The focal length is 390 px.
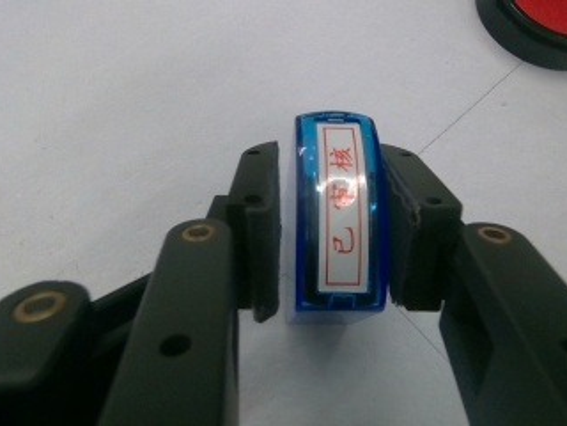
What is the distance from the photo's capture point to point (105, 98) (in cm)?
15.4

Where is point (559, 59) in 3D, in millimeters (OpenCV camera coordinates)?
(115, -64, 154)

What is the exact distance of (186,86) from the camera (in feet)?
0.512

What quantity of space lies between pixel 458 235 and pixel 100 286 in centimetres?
11.3

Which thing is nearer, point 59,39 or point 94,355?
point 94,355

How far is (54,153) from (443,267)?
0.461 feet

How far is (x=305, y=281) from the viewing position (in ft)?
0.299

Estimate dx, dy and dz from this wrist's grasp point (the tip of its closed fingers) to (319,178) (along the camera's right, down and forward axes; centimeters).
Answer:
(0.0, -0.4, -1.3)

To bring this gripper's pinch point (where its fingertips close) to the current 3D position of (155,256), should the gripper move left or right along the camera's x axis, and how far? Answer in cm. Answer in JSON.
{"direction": "left", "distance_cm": 5.3}

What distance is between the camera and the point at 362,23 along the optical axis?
16.7cm

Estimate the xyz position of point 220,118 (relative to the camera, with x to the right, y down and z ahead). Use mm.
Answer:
(-24, -37, 152)

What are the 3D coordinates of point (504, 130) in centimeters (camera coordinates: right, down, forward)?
(8.9, -3.3, 15.1)

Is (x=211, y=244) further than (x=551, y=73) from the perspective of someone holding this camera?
No

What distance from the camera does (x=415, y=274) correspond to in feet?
0.276

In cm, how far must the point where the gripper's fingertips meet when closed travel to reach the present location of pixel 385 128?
6.1

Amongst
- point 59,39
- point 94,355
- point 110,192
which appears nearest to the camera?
point 94,355

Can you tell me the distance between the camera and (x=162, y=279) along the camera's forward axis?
2.61 inches

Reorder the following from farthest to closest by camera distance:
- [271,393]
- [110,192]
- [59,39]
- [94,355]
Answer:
[59,39], [110,192], [271,393], [94,355]

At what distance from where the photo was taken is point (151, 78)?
157mm

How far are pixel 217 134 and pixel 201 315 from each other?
103mm

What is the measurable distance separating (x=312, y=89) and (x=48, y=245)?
0.113 metres

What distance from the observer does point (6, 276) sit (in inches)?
5.20

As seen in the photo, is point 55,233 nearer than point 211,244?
No

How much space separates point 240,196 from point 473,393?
0.061 meters

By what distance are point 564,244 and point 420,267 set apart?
0.300 ft

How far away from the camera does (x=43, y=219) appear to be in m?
0.138

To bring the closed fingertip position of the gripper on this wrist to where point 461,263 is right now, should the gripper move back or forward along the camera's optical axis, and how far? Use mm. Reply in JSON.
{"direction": "back", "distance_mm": 33}
